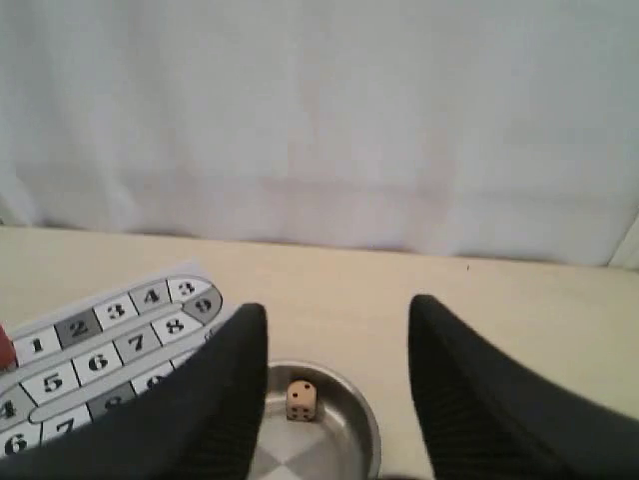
width check, the small tan die vs 5 centimetres: is it wider
Yes or no? no
Which is farther from the spot the photo was taken from, the small tan die or the numbered board? the numbered board
